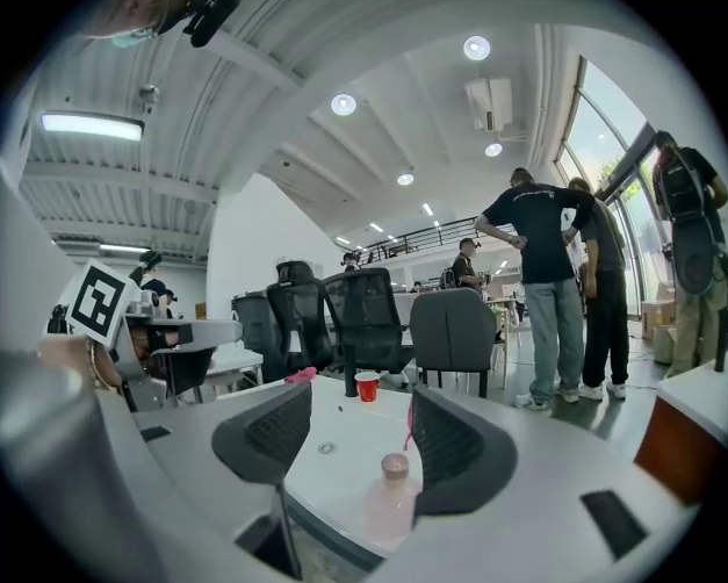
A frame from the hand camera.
(1) Going by depth from the camera, is the spot at (487, 323) the nearer one relative to the spot at (453, 210)? Return a boolean.
Solution: True
(2) distance from camera to the spot at (364, 203)?
Solution: 7.12 m
(3) How far would I have to move to get from the spot at (325, 431) to the spot at (364, 203) in a straight line?
Solution: 7.93 m
(4) Please tell me the depth of the spot at (504, 177) as seen from the camera.
Solution: 4.49 m
(5) Tell me which of the spot at (223, 207) and the spot at (325, 431) sits nearer to the lens.
Solution: The spot at (325, 431)
(6) I'd like the distance from the camera to the spot at (446, 253).
Solution: 5.87 m
